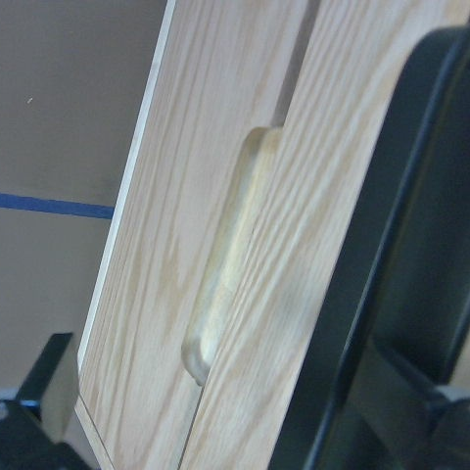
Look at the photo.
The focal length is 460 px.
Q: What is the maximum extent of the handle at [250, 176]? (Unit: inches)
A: 4.8 inches
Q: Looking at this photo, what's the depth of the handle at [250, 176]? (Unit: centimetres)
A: 21.3 centimetres
